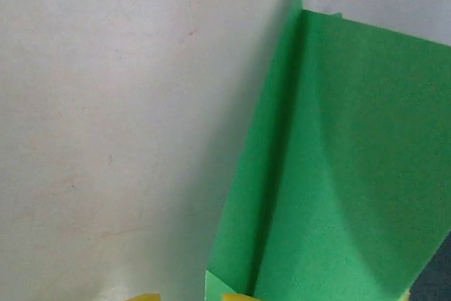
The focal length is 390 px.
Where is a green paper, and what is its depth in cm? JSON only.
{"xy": [343, 258], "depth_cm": 12.5}
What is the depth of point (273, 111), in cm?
13.2
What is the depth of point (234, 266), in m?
0.13
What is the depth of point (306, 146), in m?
0.13
